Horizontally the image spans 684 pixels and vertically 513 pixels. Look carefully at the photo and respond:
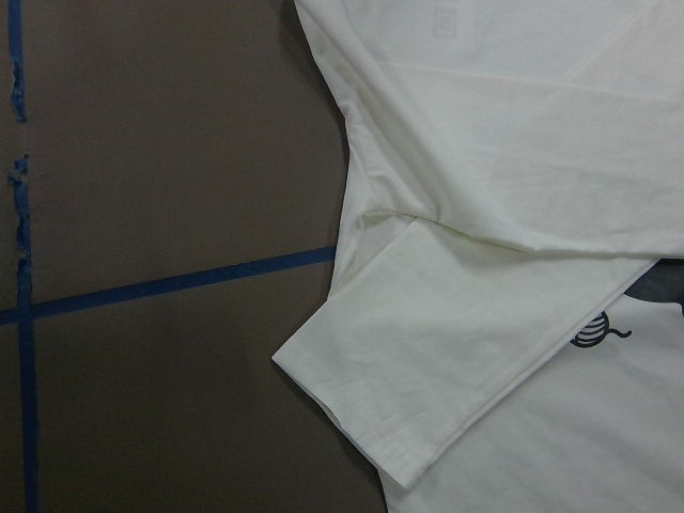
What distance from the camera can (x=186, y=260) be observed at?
0.336 meters

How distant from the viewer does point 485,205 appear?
345 mm

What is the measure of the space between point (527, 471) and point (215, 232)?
0.830 feet

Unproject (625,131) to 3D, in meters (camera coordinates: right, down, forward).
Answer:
(0.213, -0.096, 0.373)

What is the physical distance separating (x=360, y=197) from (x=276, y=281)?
8.4 centimetres

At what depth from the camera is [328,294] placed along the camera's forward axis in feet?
1.088

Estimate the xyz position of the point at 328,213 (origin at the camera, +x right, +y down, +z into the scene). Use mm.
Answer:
(-10, -33, 350)

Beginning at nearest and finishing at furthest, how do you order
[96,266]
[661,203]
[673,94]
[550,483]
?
[550,483], [96,266], [661,203], [673,94]

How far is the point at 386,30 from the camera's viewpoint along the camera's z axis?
0.398 m

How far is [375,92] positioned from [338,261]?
0.136 metres

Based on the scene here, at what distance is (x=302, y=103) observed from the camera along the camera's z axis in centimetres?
37.5

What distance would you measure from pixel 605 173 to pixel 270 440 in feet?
0.979

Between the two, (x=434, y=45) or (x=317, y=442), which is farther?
(x=434, y=45)

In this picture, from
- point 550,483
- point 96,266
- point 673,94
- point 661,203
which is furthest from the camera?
point 673,94

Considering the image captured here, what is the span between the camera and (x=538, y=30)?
15.88 inches

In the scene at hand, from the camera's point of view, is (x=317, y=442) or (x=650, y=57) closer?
(x=317, y=442)

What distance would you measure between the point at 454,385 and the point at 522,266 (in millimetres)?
94

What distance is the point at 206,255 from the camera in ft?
1.106

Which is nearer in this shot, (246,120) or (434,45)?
(246,120)

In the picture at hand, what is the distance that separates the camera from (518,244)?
1.109 feet

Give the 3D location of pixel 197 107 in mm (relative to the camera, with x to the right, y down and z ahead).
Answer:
(-108, -113, 370)

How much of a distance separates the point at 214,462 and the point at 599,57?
1.348 feet

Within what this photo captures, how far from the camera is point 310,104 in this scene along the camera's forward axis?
0.375 metres
